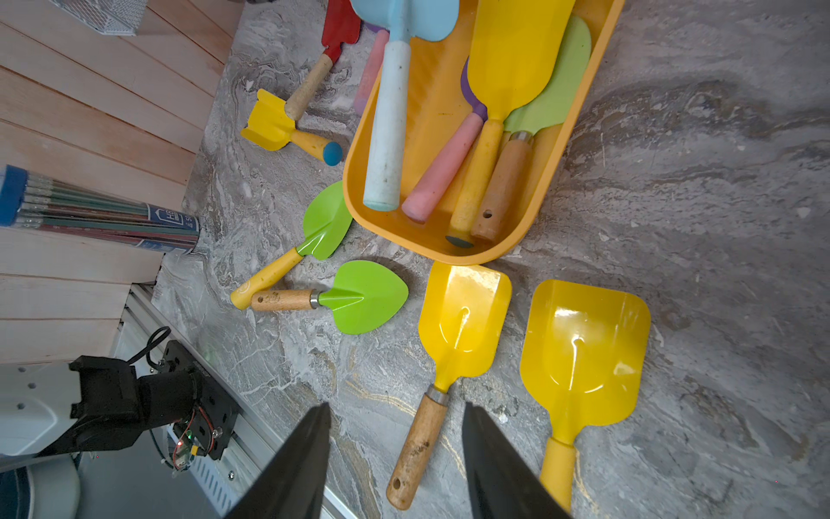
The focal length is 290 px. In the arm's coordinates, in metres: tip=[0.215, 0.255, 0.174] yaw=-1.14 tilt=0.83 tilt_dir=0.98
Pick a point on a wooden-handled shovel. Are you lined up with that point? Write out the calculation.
Wooden-handled shovel: at (463, 315)
Where the gripper would land if lowered straight down: (501, 364)
Offset right in the picture ≈ -0.026 m
Offset up in the picture ≈ 0.036 m
Picture right, in the arm's axes = (cos(yaw), sin(yaw)) = (cos(-1.14), sin(-1.14)) = (0.418, -0.909)
Picture up, in the arm's axes = (-sin(yaw), cos(yaw)) = (0.909, 0.418)
Move = offset right × picture right + offset up × picture up = -0.026 × (0.418, -0.909) + 0.036 × (0.909, 0.418) = (0.022, 0.039) m
Goal = tip + move = (0.215, 0.255) + (0.022, 0.039) = (0.237, 0.294) m
Distance to move = √(0.022² + 0.039²) = 0.045 m
Lined up (within 0.02 m)? 0.045 ≥ 0.02, so no
